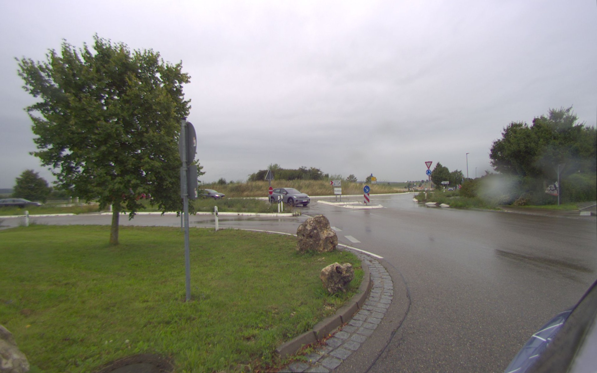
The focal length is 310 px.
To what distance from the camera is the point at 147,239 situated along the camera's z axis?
11.0 metres

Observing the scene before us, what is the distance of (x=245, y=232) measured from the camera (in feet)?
40.2

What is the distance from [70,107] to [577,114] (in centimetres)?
2803

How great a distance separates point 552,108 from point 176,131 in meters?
25.7

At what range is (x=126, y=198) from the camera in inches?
320

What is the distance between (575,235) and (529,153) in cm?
1460

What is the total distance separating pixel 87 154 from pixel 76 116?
110cm

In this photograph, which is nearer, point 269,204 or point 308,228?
point 308,228

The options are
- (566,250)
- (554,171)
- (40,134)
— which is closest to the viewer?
(566,250)

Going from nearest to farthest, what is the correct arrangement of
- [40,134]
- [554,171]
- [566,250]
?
[566,250] → [40,134] → [554,171]

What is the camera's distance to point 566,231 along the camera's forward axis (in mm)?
9690

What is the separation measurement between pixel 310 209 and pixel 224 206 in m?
6.66

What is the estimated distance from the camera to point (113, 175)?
812 centimetres

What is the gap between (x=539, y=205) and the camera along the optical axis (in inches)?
803

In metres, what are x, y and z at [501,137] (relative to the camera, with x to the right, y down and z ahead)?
(18.20, -3.82, 27.12)

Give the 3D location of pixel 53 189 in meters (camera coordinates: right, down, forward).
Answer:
(-5.92, 0.15, 7.57)

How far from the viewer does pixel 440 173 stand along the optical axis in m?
74.9

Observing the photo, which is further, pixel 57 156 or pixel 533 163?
pixel 533 163

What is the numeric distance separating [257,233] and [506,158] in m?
25.0

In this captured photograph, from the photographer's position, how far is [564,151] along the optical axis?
19294mm

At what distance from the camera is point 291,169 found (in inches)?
2290

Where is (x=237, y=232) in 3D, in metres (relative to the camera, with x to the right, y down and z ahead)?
(-2.24, 1.88, 12.20)

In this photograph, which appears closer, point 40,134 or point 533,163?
point 40,134
